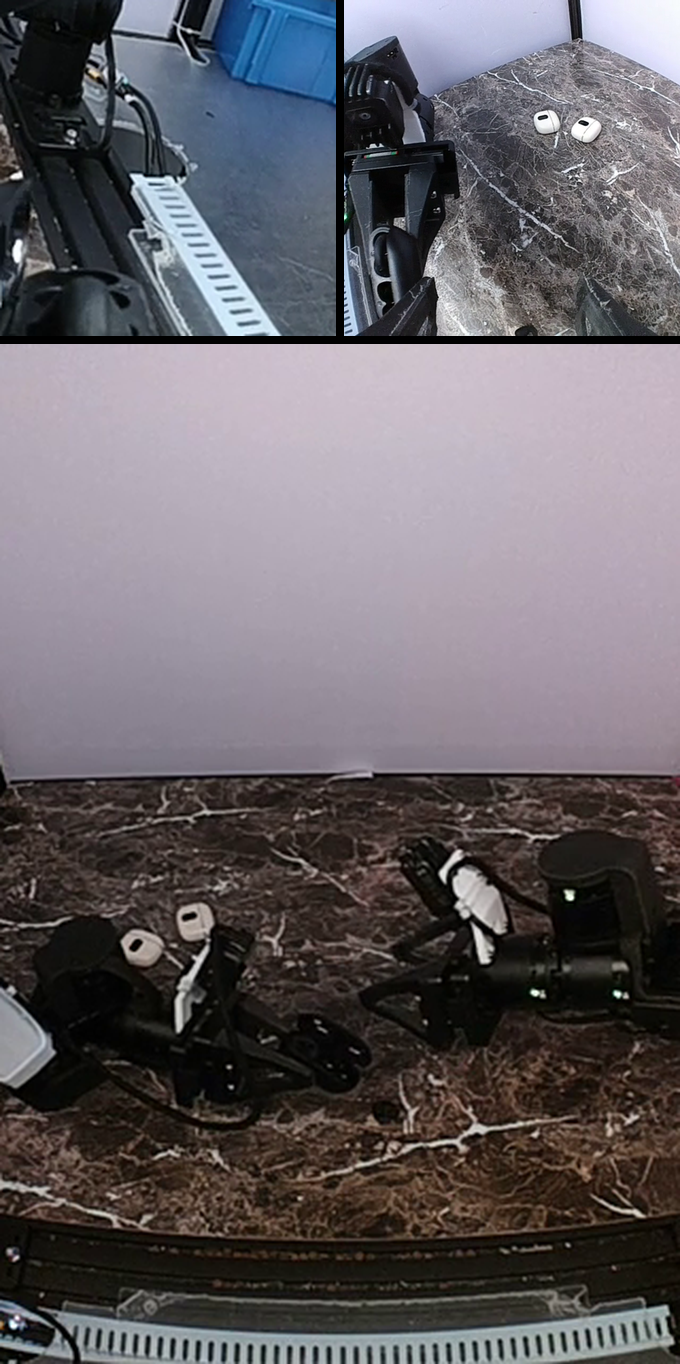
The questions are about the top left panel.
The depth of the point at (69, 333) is 2.9 inches.
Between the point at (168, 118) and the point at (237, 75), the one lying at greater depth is the point at (237, 75).
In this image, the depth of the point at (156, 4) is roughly 30.9 inches.
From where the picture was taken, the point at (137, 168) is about 19.4 inches away.
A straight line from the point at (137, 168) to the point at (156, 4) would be 14.4 inches long.
